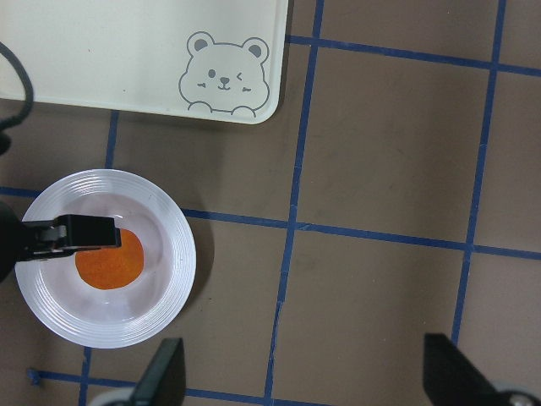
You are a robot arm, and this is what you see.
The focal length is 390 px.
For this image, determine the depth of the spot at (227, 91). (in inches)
19.7
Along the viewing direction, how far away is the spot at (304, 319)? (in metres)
0.516
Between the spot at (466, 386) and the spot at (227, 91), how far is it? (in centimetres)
44.8
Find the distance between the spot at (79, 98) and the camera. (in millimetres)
500
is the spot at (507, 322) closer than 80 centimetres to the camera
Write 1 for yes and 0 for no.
1
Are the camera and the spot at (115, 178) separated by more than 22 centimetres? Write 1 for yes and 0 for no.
1
